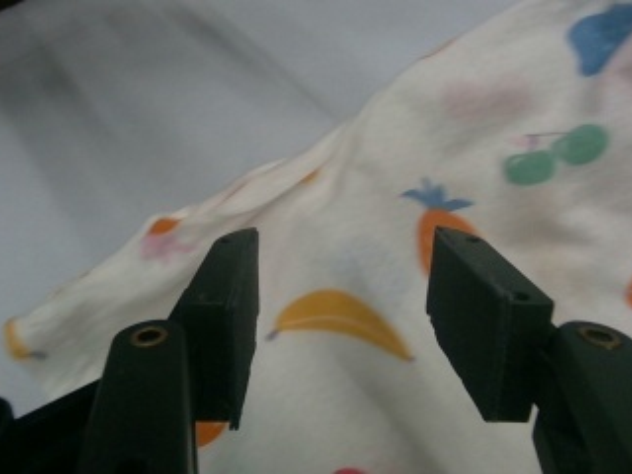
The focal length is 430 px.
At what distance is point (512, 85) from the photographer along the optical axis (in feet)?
0.52

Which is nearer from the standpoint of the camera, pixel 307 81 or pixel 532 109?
pixel 532 109

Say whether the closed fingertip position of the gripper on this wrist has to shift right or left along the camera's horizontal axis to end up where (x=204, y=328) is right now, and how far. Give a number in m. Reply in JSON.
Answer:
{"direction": "left", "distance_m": 0.025}

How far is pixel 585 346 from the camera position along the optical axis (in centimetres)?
6.5

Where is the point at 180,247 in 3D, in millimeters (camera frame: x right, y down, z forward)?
(-48, 4, 150)

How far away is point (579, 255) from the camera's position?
154mm

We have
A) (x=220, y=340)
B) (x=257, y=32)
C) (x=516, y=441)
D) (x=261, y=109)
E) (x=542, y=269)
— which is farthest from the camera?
(x=257, y=32)

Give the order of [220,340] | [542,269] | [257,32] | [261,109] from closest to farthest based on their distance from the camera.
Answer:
[220,340] < [542,269] < [261,109] < [257,32]

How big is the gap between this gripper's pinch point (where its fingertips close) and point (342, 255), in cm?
4.1

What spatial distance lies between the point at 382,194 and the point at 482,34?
2.94 inches

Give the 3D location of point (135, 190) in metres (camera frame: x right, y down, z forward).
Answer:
(-0.079, -0.020, 0.184)

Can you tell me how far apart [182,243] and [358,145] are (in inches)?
2.89

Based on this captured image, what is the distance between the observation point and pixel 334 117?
0.20 metres

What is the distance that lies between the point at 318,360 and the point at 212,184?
87 mm

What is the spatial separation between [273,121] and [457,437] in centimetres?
14.6

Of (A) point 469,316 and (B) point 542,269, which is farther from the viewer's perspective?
(B) point 542,269

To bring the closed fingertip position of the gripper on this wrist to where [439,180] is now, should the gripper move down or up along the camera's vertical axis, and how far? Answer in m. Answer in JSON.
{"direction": "up", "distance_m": 0.029}

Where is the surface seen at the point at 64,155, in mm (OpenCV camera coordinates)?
(-118, -39, 197)

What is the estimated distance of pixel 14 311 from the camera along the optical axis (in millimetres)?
160

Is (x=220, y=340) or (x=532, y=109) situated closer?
(x=220, y=340)

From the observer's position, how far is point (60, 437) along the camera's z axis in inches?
2.35

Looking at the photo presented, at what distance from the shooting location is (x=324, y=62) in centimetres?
21.3

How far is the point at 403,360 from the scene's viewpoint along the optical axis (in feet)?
0.46

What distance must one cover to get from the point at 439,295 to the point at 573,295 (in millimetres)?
80

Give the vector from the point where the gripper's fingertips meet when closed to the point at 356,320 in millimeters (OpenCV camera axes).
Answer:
(8, 20, 34)

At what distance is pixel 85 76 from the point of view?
22.3 centimetres
